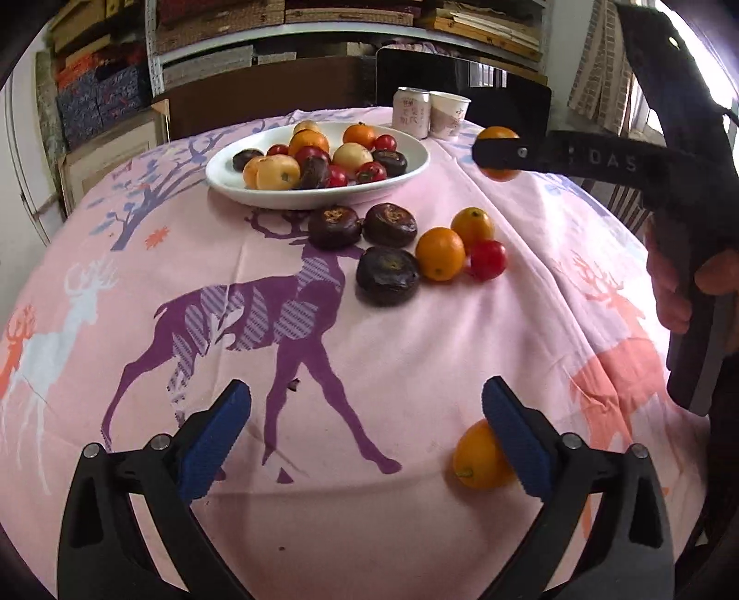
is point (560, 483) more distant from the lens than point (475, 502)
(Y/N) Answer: N
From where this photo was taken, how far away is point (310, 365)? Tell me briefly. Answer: 15.0 cm.
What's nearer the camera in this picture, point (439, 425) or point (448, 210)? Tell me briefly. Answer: Closer: point (439, 425)
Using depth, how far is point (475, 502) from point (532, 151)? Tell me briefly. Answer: My estimate is 17.0 cm.
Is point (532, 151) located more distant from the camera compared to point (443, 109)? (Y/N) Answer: N
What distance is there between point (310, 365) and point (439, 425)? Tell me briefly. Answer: roughly 7.5 cm
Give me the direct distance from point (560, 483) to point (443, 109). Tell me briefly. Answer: It comes to 50.2 cm.
